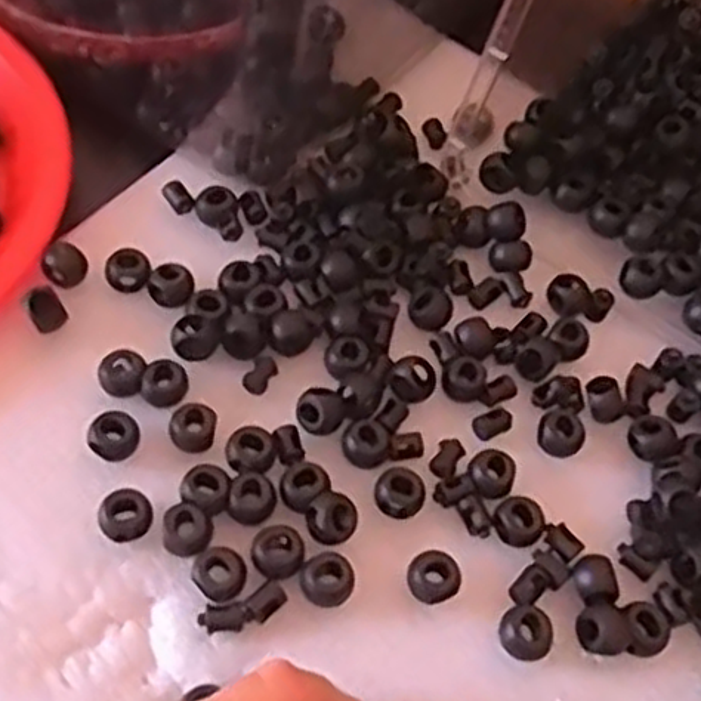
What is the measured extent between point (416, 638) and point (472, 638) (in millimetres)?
19

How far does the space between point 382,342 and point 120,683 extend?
15.5 centimetres

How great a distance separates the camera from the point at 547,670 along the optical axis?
1.090ft

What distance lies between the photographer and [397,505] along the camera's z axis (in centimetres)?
35.3

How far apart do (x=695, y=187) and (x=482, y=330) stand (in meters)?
0.131

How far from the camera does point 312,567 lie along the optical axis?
0.336 meters

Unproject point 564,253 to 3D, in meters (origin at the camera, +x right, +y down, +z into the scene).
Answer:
(0.091, -0.042, 0.429)

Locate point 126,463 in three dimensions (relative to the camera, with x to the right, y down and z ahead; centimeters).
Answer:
(-8.0, 4.0, 35.5)

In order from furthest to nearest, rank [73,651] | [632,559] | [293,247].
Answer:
1. [293,247]
2. [632,559]
3. [73,651]

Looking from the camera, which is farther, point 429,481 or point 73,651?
point 429,481

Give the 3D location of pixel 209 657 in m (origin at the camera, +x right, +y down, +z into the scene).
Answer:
(-0.046, 0.100, 0.327)

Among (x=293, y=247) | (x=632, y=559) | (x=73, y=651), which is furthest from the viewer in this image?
(x=293, y=247)

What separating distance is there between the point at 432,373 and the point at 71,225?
161 mm

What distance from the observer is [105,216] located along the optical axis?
1.360 ft

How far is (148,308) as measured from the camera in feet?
1.288

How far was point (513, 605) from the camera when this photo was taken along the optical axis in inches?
13.43

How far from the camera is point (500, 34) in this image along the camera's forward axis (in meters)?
0.387

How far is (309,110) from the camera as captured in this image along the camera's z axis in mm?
440

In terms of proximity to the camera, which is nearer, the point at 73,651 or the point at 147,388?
the point at 73,651

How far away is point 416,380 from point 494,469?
0.044 metres

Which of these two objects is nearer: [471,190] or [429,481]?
[429,481]

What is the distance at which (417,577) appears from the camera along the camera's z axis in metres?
0.340

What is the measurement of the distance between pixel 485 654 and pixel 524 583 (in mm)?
28
